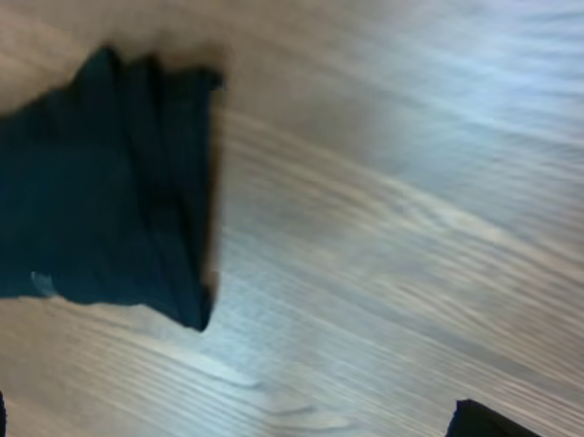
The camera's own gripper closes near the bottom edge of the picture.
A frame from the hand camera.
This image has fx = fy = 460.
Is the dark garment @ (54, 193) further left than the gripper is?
Yes

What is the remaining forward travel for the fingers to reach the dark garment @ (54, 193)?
17.3 centimeters

